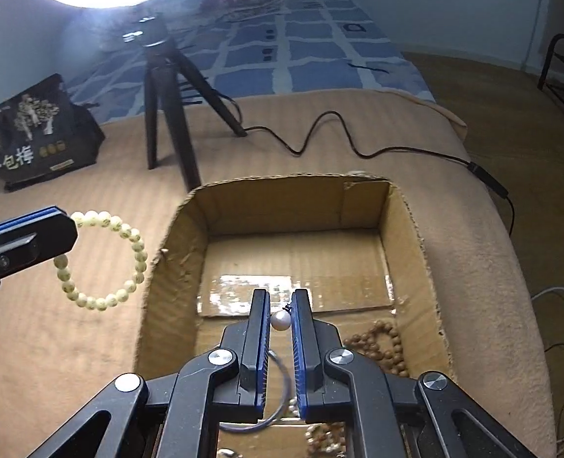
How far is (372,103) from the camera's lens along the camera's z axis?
0.40 m

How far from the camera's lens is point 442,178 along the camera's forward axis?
30.2 cm

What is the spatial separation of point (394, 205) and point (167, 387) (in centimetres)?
19.6

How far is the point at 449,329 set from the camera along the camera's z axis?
0.672ft

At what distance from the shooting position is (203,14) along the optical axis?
2.543 feet

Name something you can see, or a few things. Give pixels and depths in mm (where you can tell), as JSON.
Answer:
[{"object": "black bag", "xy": [36, 133], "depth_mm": 325}, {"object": "open cardboard box", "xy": [173, 237], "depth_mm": 213}, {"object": "thin metal ring", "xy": [282, 390]}, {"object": "bracelet", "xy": [109, 260]}, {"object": "small white pearl", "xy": [282, 320], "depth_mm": 127}]

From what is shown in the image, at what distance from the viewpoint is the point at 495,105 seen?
961 mm

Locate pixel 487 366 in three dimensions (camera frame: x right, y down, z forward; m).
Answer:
(0.163, 0.111, 0.181)

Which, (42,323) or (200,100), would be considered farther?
(200,100)

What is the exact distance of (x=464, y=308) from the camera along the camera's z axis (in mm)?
213

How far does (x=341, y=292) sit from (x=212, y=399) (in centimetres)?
17.3

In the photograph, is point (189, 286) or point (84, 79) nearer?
point (189, 286)

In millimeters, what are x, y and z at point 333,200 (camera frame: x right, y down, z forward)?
(41, -23, 240)

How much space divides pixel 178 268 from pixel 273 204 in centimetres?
9.0

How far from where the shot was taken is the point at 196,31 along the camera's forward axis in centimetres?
77.2

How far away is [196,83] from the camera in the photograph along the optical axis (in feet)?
0.93

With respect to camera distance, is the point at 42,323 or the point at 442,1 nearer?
the point at 42,323

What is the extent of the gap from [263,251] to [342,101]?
10.62 inches
